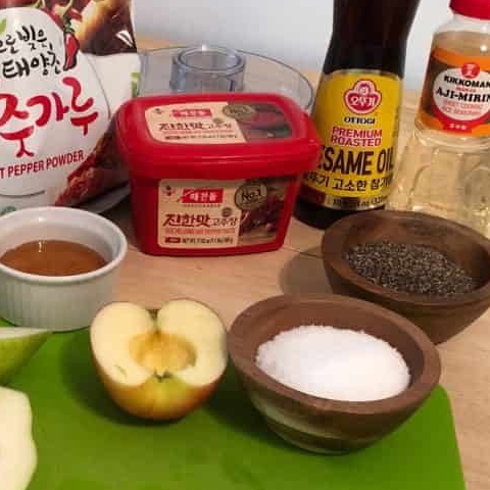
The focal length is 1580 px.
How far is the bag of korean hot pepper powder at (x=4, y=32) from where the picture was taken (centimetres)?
91.3 centimetres
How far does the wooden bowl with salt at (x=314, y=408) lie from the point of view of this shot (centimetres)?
76.8 centimetres
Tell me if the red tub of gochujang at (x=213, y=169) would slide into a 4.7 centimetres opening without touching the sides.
no
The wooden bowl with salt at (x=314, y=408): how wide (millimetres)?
101 millimetres
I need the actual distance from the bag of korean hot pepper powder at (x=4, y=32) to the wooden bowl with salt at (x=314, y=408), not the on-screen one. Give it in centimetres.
29.7 centimetres
